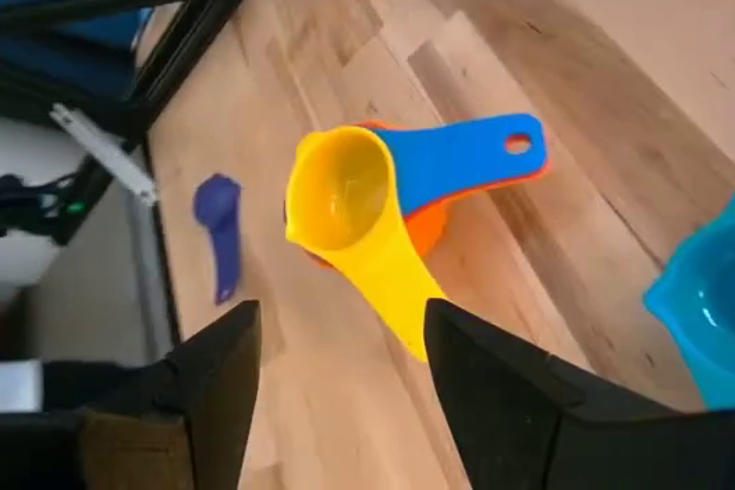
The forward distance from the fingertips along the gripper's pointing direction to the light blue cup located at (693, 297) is 5.6 cm.
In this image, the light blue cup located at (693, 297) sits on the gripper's right.
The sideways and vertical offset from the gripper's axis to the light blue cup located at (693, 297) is 13.7 cm right and 2.3 cm down.
